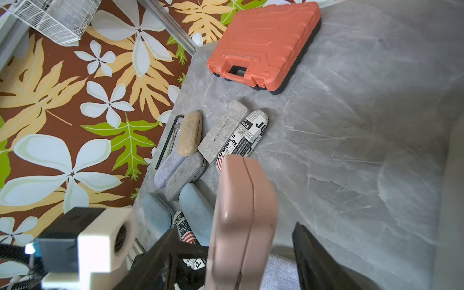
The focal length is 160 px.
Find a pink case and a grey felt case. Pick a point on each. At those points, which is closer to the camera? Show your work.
Pink case: pixel (247, 207), depth ≈ 8.0 cm
Grey felt case: pixel (232, 116), depth ≈ 40.1 cm
Depths: 8.0 < 40.1
Closer: pink case
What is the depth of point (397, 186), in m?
0.224
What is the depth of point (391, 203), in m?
0.222
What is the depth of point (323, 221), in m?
0.259
